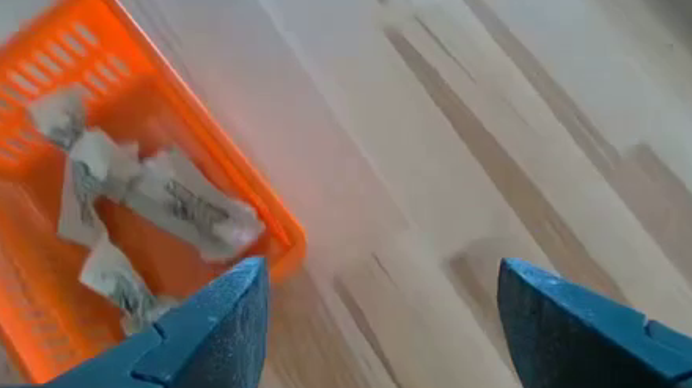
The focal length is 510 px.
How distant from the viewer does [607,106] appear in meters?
0.243

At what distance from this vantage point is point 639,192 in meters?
0.234

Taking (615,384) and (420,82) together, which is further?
(420,82)

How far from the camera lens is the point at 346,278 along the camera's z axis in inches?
9.36

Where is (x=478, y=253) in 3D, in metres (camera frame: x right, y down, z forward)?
(0.061, 0.027, 0.235)

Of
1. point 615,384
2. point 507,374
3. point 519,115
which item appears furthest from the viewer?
point 519,115

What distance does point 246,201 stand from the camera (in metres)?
0.243

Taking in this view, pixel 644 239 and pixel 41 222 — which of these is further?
pixel 41 222

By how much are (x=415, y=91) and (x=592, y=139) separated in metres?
0.086

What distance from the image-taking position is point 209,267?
242 millimetres

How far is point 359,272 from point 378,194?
0.038 meters

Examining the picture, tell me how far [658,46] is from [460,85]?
97mm

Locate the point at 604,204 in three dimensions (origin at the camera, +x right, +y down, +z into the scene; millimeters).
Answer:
(119, 5, 235)

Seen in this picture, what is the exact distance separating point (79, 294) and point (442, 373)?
17.1 centimetres

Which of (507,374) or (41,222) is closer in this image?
(507,374)

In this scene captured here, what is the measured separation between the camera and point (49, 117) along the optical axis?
23.6cm

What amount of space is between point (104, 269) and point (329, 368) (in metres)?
0.111

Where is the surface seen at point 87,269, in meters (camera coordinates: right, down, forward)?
(-0.116, 0.034, 0.226)

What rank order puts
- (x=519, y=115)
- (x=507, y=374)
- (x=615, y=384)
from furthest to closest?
1. (x=519, y=115)
2. (x=507, y=374)
3. (x=615, y=384)

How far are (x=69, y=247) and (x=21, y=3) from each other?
0.470 ft

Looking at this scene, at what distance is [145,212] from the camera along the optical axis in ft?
0.804

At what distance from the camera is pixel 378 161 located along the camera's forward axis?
0.811 feet

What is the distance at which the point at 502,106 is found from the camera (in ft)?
0.811
